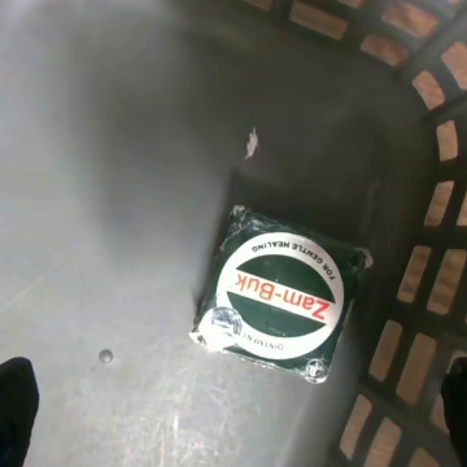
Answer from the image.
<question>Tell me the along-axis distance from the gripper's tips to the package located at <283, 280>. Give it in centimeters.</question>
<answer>8.3 centimeters.</answer>
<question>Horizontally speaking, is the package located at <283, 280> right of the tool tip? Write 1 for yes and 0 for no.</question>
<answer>1</answer>
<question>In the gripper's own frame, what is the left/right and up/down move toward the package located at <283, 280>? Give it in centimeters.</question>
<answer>Right by 2.1 centimeters / down by 2.6 centimeters.</answer>
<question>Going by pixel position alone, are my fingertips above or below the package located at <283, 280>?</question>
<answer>Below.</answer>
